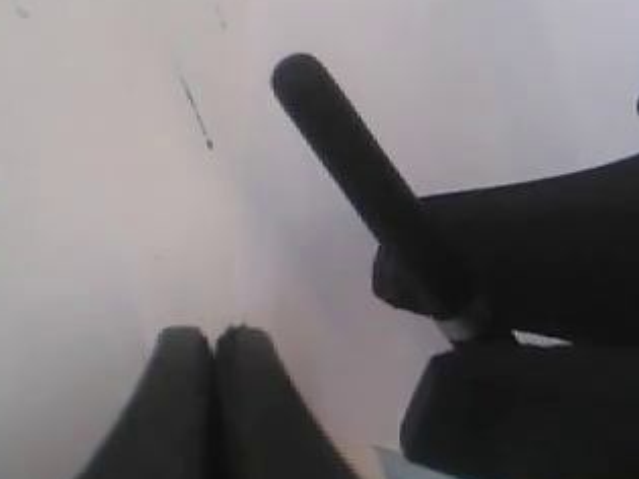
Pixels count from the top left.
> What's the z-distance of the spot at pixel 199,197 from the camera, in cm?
17.1
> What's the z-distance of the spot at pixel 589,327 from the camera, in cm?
16.1
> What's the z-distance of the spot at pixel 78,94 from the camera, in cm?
15.4
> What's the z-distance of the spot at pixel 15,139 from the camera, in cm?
14.2
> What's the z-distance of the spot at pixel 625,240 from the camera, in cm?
15.5
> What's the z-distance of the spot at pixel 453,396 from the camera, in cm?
14.6
